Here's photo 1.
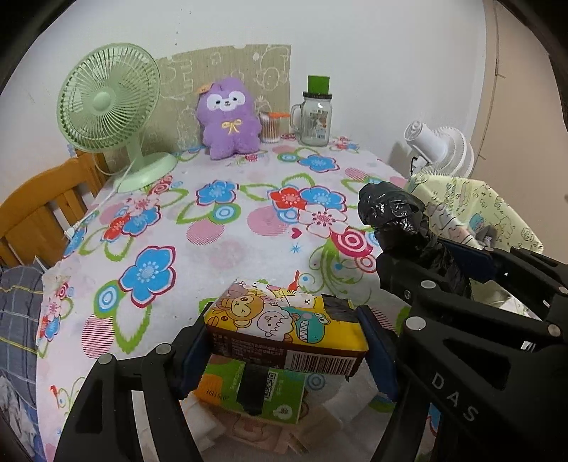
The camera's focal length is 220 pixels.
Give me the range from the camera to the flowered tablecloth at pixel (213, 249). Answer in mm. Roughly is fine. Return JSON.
{"result_mm": 259}
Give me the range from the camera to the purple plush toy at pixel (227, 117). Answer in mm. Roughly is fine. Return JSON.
{"result_mm": 410}
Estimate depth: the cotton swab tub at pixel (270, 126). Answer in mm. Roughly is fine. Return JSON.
{"result_mm": 492}
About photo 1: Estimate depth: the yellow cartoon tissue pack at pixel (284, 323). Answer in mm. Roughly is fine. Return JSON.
{"result_mm": 93}
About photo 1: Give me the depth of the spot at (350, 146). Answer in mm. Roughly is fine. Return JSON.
{"result_mm": 525}
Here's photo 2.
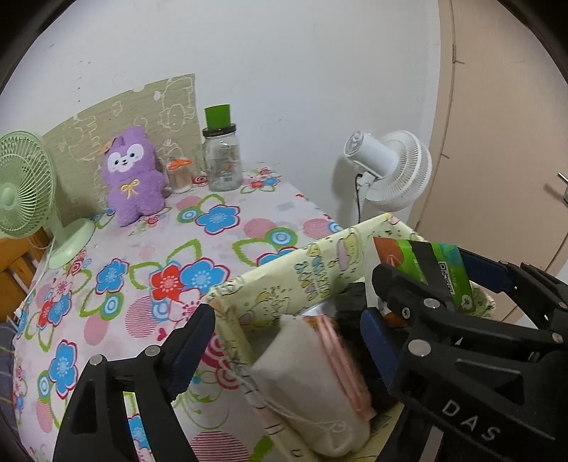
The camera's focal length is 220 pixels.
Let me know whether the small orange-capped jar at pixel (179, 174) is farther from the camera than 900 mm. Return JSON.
{"result": false}
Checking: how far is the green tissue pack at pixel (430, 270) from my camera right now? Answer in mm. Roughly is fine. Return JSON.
{"result_mm": 110}
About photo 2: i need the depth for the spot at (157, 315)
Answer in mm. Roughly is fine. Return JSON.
{"result_mm": 233}
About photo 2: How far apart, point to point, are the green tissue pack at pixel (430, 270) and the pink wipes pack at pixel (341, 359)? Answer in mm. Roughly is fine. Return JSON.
{"result_mm": 80}
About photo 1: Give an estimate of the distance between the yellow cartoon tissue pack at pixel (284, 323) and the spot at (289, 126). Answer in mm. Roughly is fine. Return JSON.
{"result_mm": 618}
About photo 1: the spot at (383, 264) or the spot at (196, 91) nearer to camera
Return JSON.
{"result": "spot at (383, 264)"}
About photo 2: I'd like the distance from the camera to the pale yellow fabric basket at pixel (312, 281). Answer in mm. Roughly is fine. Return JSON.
{"result_mm": 188}
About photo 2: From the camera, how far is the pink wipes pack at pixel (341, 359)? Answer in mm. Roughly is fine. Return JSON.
{"result_mm": 128}
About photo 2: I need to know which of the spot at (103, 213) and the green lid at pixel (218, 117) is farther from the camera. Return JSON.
{"result": "spot at (103, 213)"}
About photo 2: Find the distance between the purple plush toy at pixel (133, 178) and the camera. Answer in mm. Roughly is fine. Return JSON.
{"result_mm": 351}
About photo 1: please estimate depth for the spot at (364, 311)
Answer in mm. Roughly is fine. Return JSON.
{"result_mm": 102}
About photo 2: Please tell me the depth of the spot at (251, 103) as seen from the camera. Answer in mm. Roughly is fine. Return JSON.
{"result_mm": 484}
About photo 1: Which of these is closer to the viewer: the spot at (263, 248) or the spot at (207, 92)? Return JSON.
{"result": "spot at (263, 248)"}
